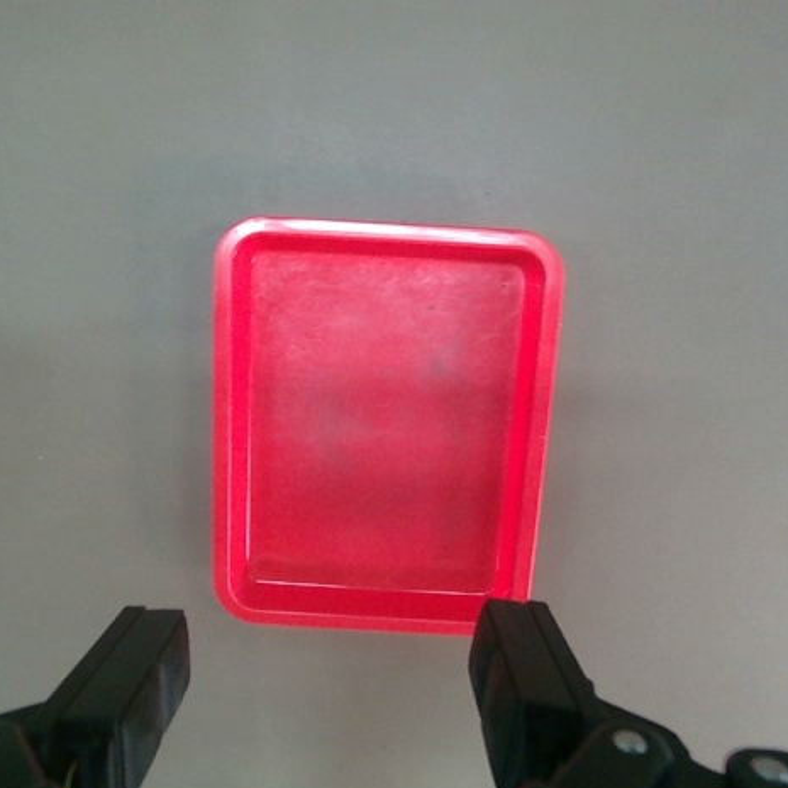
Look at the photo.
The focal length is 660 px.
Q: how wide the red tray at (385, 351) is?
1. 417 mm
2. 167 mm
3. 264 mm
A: 3
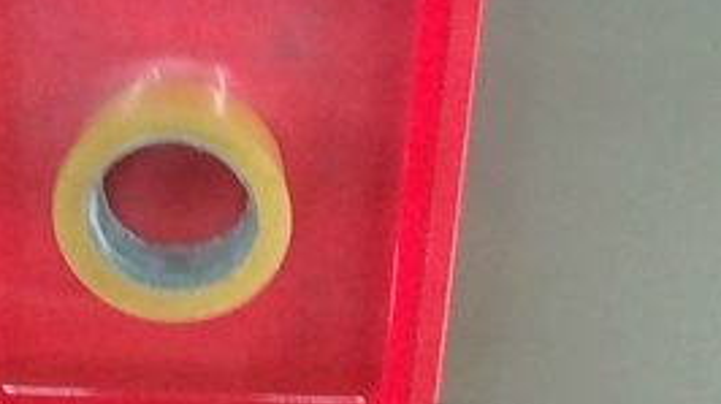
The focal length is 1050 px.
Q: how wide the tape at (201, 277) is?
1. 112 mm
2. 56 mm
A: 1
